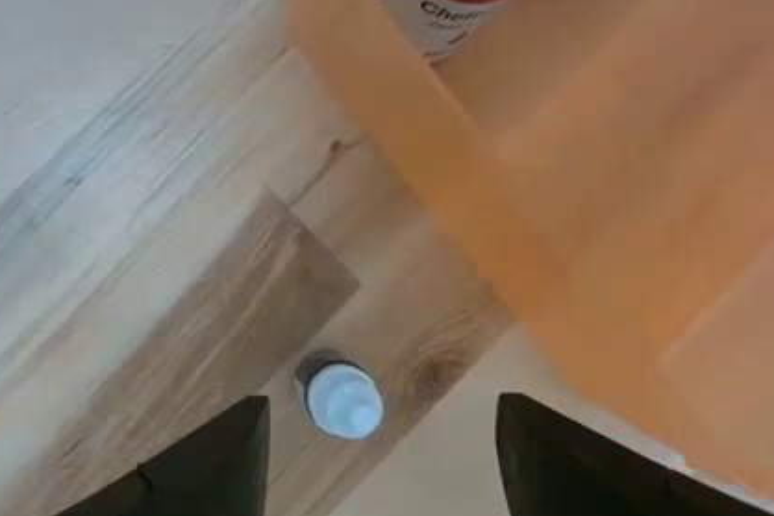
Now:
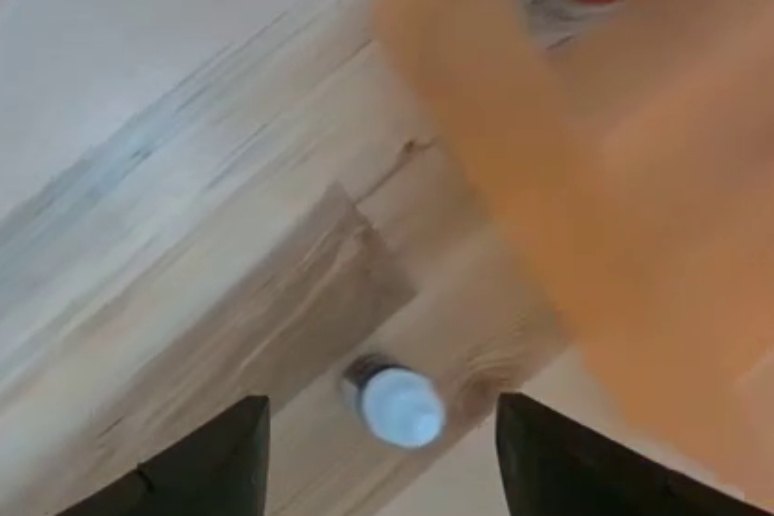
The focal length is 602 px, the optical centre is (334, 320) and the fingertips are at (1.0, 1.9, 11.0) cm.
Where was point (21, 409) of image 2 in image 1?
out of view
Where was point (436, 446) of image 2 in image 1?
[384, 436]
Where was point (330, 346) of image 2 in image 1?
[278, 348]
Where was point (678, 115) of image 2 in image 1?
[589, 95]
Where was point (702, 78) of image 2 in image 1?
[609, 58]
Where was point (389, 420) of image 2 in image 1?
[331, 415]
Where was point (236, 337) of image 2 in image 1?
[185, 349]
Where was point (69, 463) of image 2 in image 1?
[38, 484]
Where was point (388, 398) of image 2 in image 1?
[330, 393]
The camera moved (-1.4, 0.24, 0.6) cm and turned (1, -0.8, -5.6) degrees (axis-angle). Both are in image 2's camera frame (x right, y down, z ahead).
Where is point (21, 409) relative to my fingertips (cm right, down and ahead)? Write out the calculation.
Match in image 1: out of view, so can't triangulate
Estimated depth: about 16.2 cm
Right of the camera = (x - centre x) * depth / focal length = (21 - 334) * 16.2 / 602 = -8.4 cm
Down from the camera = (y - centre y) * depth / focal length = (409 - 320) * 16.2 / 602 = 2.4 cm
From the fingertips = (right, down, depth) - fingertips = (-8.4, 2.4, 16.2) - (1.0, 1.9, 11.0) = (-9.4, 0.5, 5.2) cm
Between the fingers? no
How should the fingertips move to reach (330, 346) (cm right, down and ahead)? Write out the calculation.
Match in image 1: (278, 348)
Lens distortion: small
With the camera's turn undone = (278, 348) rotated by (-1, 0.8, 5.6) degrees = (283, 353)
Shift in x = 283 - 330 = -47 px
Pixels from centre = 283 - 334 = -51 px
Depth = (focal length * move right - pixels from centre * move ahead) / shift = (602 * (-1.4) - (-51) * 0.6) / (-47) = (-842.8 - (-30.6)) / (-47) = -812.2 / (-47) = 17.3 cm
Right of the camera = (x - centre x) * depth / focal length = (330 - 334) * 17.3 / 602 = -0.1 cm
Down from the camera = (y - centre y) * depth / focal length = (346 - 320) * 17.3 / 602 = 0.7 cm
From the fingertips = (right, down, depth) - fingertips = (-0.1, 0.7, 17.3) - (1.0, 1.9, 11.0) = (-1.1, -1.2, 6.3) cm
Between the fingers? no
